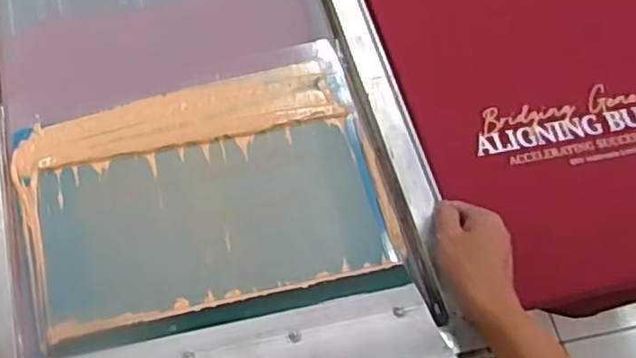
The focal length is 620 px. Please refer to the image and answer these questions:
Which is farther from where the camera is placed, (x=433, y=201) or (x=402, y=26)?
(x=402, y=26)

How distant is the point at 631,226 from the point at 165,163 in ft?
1.690

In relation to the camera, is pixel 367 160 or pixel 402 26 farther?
pixel 402 26

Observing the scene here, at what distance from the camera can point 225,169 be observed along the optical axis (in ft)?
2.150

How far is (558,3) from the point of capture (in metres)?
0.767

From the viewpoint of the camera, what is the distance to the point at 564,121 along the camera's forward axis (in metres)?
0.752

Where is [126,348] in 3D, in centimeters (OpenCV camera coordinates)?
(-17.4, 15.3, 54.6)

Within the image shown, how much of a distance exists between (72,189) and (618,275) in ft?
2.036

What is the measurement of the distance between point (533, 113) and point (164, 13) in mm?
431

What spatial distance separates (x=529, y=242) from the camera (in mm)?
817

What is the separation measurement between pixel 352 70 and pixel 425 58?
9.4cm

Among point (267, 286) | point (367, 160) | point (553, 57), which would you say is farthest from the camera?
point (553, 57)

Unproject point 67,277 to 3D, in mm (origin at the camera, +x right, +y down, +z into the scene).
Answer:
(-248, 98, 586)

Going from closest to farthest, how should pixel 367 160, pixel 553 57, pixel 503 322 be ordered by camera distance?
pixel 503 322 → pixel 367 160 → pixel 553 57

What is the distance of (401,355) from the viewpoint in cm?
56.4

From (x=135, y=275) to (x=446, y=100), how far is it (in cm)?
39.4

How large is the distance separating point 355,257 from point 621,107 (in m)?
0.351

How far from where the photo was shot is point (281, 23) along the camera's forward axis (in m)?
0.728

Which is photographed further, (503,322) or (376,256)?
(376,256)

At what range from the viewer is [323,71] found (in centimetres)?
71.0

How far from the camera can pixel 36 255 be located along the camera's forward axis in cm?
58.7

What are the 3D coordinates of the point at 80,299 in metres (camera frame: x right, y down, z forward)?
(-0.231, 0.119, 0.579)

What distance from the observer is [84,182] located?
0.625 metres
